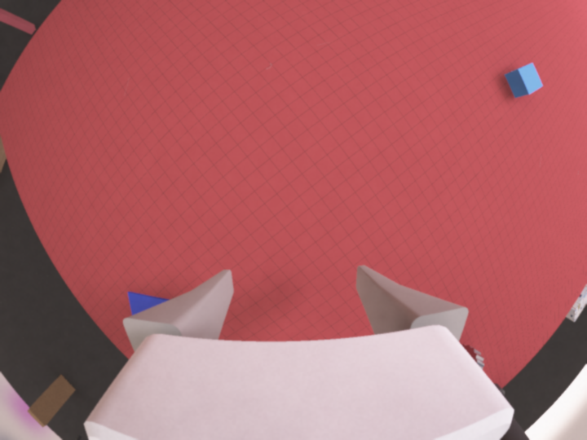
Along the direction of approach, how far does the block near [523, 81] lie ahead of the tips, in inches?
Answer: 1.0 inches
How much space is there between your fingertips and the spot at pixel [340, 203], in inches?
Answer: 2.7 inches
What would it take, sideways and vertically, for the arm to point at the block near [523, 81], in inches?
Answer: Right by 8.9 inches, up by 6.8 inches
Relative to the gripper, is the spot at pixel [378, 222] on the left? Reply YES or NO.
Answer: NO
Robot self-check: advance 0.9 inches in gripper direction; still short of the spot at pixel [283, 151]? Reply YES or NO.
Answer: YES
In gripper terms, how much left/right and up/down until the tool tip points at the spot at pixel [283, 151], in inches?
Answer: Left by 0.3 inches, up by 3.2 inches
